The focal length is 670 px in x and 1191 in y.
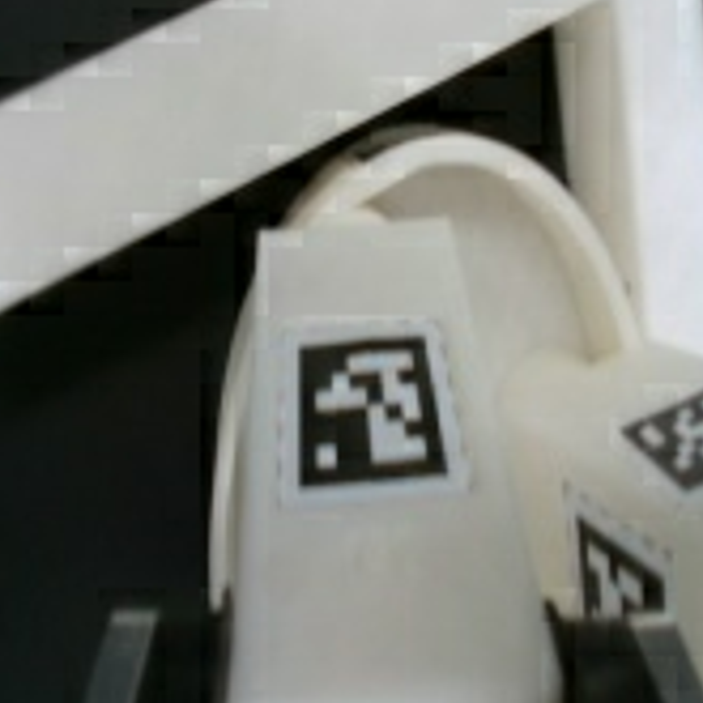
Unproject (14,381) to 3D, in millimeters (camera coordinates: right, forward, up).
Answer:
(-80, 160, -4)

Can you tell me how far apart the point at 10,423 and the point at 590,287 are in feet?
0.46

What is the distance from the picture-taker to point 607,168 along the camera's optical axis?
15.7cm

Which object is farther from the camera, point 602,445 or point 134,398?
point 134,398

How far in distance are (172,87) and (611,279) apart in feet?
0.33

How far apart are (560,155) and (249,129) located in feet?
0.29

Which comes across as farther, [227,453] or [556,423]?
[227,453]

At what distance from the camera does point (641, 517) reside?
10.5 cm

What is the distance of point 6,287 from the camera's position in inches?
5.02

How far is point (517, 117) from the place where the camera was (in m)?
0.17

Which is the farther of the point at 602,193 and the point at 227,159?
the point at 602,193

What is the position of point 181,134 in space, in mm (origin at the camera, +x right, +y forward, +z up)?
(-33, 130, 24)

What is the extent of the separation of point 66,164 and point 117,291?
0.120ft

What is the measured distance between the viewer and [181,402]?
167 mm

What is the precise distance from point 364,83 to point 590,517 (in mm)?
63

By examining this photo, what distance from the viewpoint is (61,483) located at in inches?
6.48

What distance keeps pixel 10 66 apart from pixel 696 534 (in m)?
0.15

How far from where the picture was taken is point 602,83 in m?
0.15

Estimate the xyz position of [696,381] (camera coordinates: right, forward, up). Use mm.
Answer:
(61, 120, -3)

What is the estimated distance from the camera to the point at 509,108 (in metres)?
0.17

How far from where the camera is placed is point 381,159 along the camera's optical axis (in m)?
0.13
